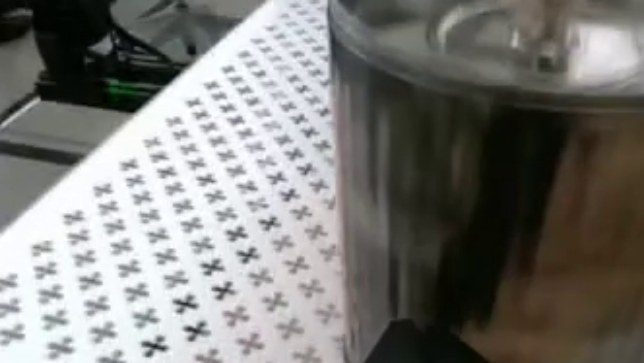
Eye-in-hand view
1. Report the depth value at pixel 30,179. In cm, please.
Depth: 204.8 cm.
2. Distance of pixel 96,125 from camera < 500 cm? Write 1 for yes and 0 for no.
1
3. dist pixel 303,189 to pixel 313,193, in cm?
Just about 0.4 cm.
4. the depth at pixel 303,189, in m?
I'd say 0.216 m.
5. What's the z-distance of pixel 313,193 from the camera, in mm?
I'd say 213 mm.
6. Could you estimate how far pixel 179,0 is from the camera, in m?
2.682 m, roughly.
